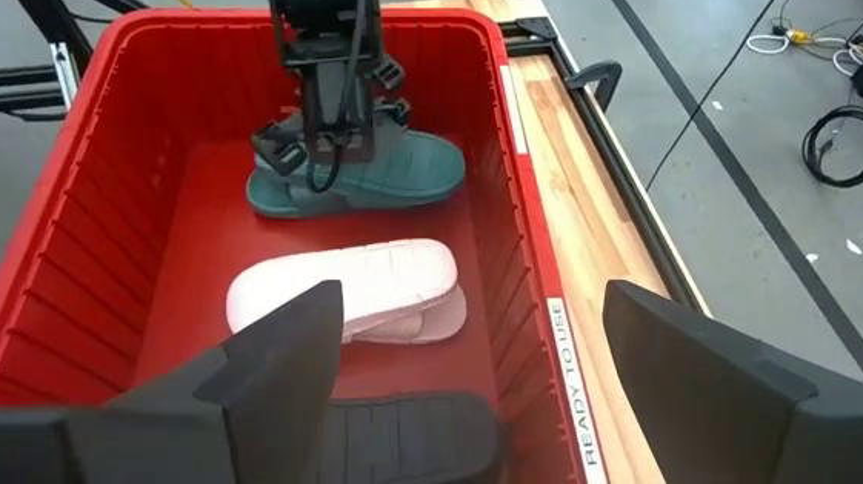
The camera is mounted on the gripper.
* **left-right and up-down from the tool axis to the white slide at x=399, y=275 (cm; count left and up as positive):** (4.7, -18.5)
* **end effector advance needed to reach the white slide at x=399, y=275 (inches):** 13.8
